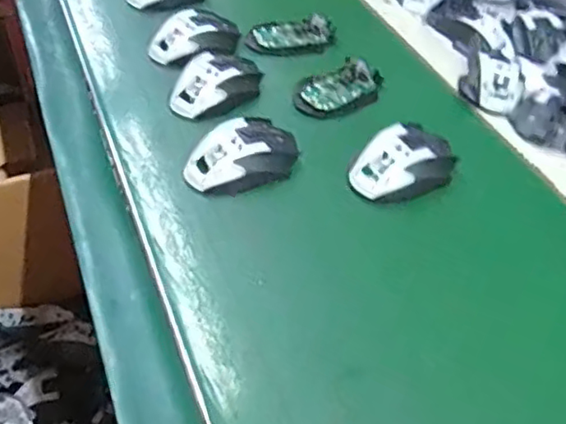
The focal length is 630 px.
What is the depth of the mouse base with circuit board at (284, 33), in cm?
80.7
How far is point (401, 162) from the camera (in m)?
0.605
